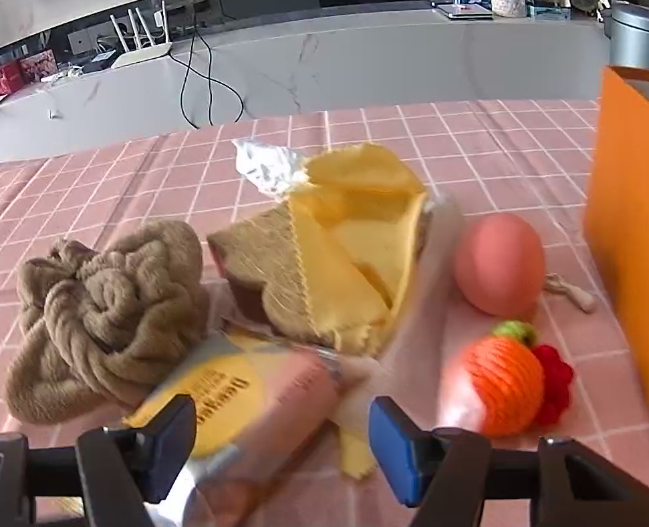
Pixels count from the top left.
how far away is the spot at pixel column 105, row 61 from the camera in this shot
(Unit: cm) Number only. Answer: 147.6
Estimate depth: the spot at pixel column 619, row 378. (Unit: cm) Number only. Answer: 21.6
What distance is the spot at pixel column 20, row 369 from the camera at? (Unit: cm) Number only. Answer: 21.4
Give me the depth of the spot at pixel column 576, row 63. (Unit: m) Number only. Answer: 1.357
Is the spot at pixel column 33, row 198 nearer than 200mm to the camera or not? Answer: no
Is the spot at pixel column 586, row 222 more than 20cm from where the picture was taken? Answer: yes
